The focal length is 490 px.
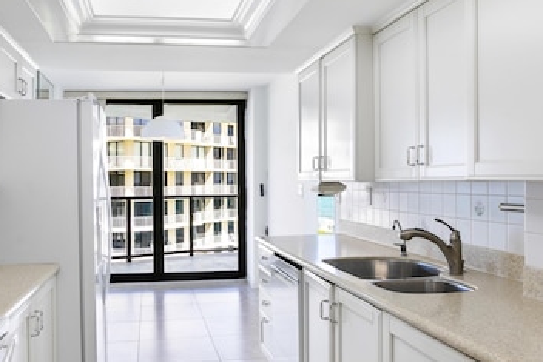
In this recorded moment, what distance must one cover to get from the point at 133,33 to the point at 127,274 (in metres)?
3.70

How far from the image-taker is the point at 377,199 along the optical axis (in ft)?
11.2

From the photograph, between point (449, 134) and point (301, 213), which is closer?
point (449, 134)

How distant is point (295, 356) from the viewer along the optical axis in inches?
105

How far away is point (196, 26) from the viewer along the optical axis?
3.37 m

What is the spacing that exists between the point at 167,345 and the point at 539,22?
3.39 meters

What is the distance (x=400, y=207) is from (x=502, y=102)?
1.38m

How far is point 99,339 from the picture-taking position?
2685mm

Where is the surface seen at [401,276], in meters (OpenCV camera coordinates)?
(0.70, 0.52, 2.73)

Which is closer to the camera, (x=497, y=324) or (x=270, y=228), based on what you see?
(x=497, y=324)

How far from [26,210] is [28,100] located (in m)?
0.60

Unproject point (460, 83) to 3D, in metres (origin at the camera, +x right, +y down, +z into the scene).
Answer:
(0.81, -0.42, 2.23)

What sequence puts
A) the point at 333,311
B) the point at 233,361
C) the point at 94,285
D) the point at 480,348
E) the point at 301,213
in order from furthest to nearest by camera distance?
the point at 301,213 > the point at 233,361 > the point at 94,285 > the point at 333,311 > the point at 480,348

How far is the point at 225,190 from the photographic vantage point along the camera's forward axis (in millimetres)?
6539

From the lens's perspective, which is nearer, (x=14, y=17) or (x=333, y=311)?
(x=333, y=311)

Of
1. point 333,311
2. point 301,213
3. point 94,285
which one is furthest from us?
point 301,213

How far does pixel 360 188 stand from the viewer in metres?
3.67

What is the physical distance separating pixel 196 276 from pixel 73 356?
377 cm

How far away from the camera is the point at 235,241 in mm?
6547

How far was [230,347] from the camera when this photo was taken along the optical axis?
3.90 m

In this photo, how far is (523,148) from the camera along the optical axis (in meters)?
1.70

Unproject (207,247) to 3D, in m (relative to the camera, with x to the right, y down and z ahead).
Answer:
(-0.88, 0.89, 6.52)

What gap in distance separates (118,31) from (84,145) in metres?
1.08
